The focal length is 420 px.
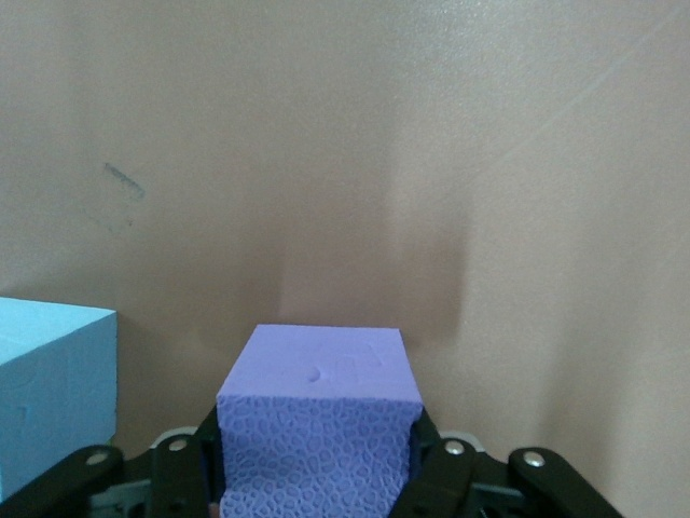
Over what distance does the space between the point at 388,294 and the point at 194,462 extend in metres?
0.096

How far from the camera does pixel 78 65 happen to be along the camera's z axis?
164 millimetres

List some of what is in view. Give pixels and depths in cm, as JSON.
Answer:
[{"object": "small matte purple foam cube", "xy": [319, 417], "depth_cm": 12.4}, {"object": "light blue foam cube", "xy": [49, 394], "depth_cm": 14.6}]

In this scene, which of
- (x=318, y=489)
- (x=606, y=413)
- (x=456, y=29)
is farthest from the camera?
(x=606, y=413)

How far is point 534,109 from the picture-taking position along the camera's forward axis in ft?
0.522

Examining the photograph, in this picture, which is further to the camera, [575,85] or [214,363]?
[214,363]

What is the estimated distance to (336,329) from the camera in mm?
174

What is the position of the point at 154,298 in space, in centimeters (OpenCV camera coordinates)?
(-8.3, 1.5, 17.9)

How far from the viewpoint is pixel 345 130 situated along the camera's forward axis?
164 mm

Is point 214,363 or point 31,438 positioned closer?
point 31,438

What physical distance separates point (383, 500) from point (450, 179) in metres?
0.117

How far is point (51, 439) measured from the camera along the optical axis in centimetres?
14.9

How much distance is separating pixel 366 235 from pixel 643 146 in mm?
112

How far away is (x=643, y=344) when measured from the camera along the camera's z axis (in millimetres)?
172

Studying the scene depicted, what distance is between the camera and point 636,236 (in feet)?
0.542

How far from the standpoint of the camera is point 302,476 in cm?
12.9

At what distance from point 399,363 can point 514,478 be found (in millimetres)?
54

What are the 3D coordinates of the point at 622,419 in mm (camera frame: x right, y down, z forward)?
(118, 67, 178)
